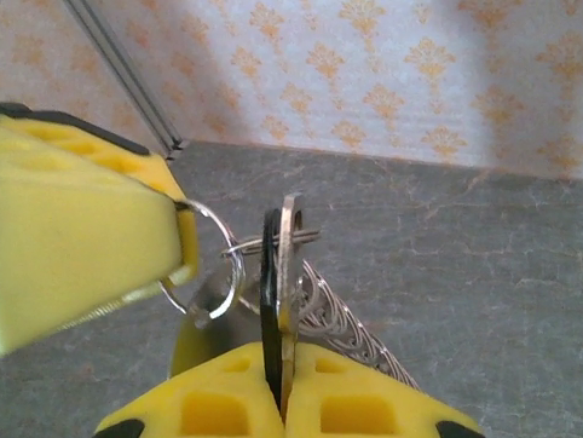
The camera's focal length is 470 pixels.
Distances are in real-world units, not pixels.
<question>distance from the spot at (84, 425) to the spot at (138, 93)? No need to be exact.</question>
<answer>The distance is about 58 centimeters.</answer>
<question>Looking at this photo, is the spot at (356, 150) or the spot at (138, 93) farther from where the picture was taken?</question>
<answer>The spot at (138, 93).</answer>
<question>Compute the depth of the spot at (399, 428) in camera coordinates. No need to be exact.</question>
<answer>Looks like 7 centimeters.</answer>
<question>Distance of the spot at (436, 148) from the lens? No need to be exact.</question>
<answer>It's roughly 63 centimeters from the lens.</answer>
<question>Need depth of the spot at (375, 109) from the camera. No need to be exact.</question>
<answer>It's about 64 centimeters away.</answer>
